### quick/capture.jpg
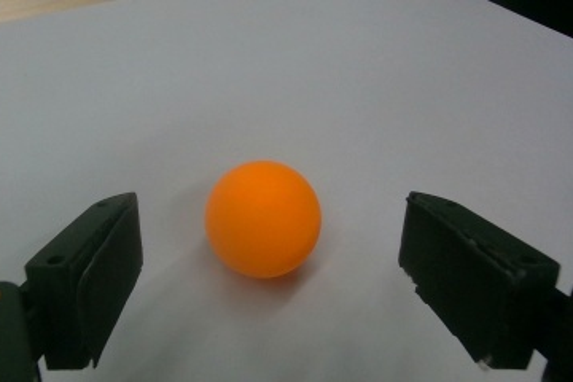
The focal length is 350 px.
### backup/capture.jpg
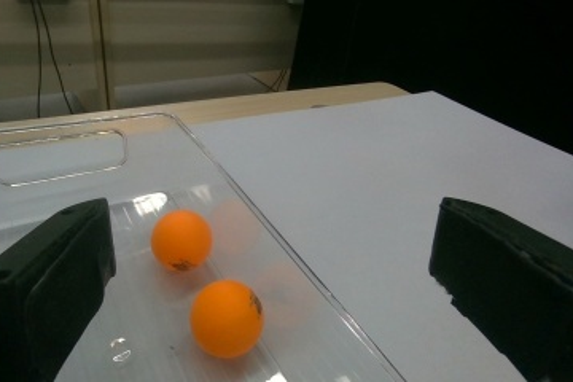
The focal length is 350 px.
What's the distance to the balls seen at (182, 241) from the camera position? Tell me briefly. 215 millimetres.
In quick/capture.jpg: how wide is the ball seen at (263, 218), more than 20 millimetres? Yes
